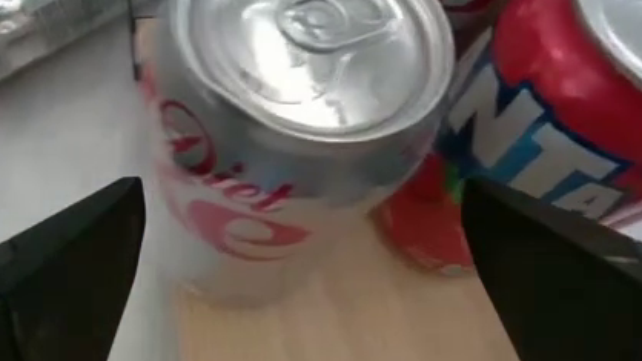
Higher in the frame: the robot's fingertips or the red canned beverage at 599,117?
the red canned beverage at 599,117
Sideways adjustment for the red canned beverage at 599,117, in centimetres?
right: 6.5 cm
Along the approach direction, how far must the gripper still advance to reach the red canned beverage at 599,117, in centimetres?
0.7 cm
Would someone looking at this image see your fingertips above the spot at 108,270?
yes
